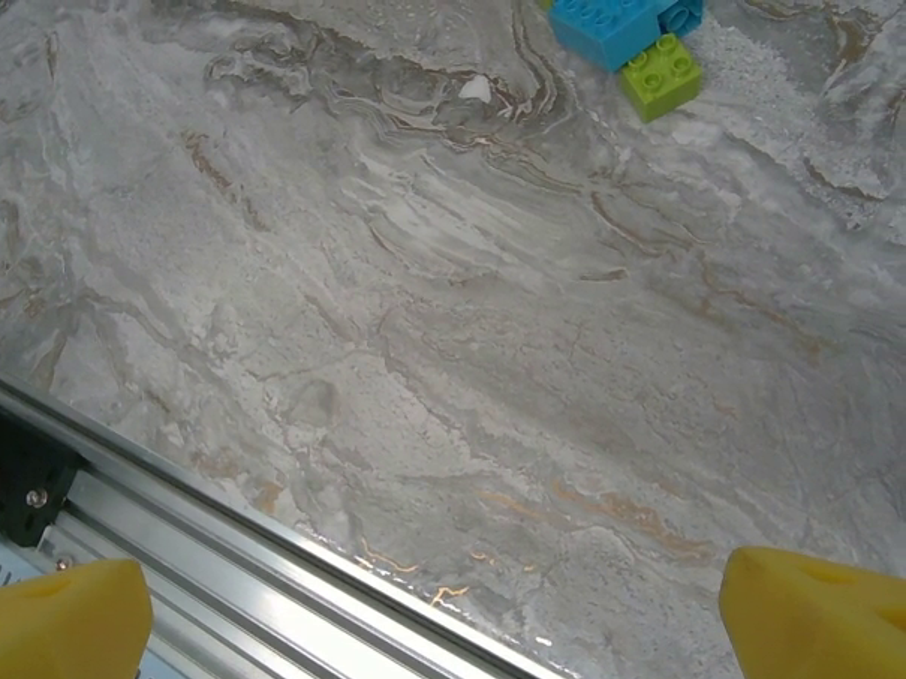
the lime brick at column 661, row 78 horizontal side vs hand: Right
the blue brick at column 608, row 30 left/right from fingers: Right 9.4 centimeters
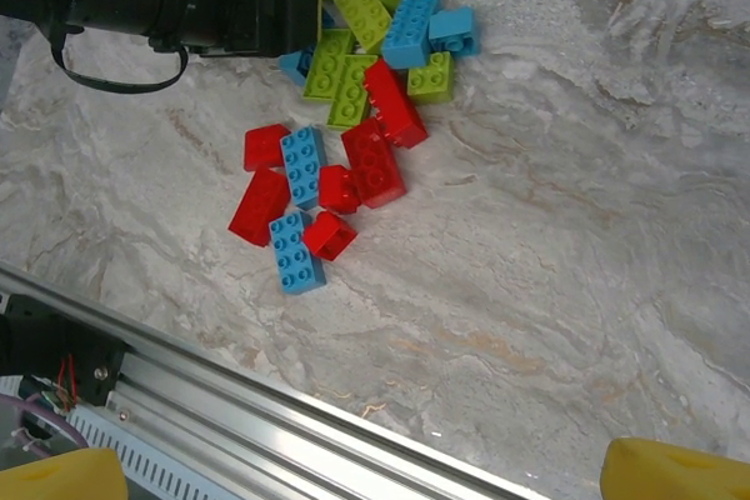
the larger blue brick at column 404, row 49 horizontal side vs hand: Right
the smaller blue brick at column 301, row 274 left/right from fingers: Left 4.5 centimeters
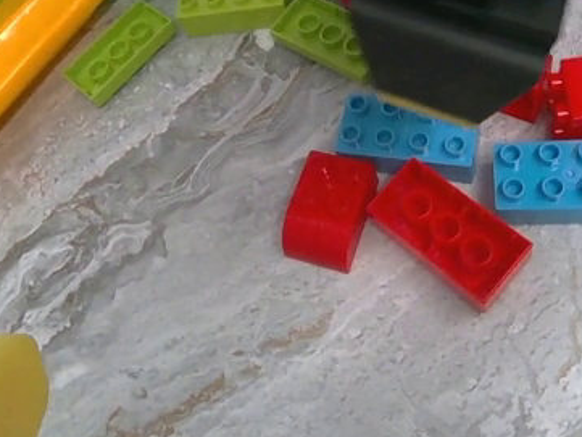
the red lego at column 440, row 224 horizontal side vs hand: Right
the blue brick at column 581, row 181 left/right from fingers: Right 9.4 centimeters
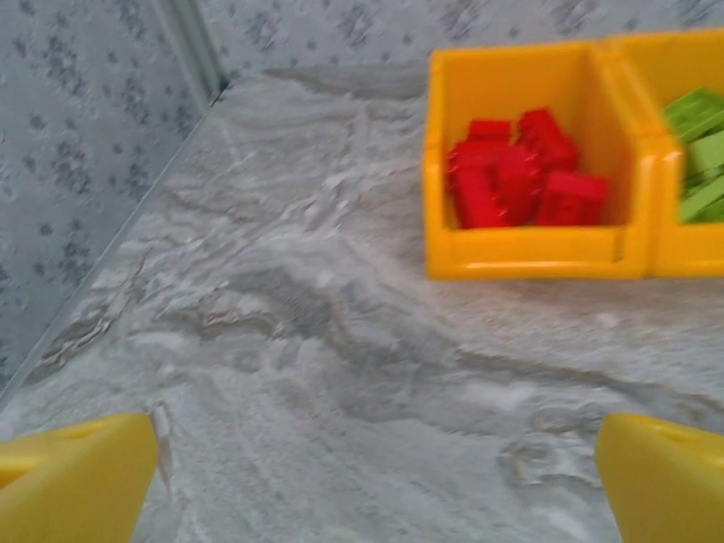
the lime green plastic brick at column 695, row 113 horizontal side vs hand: Right
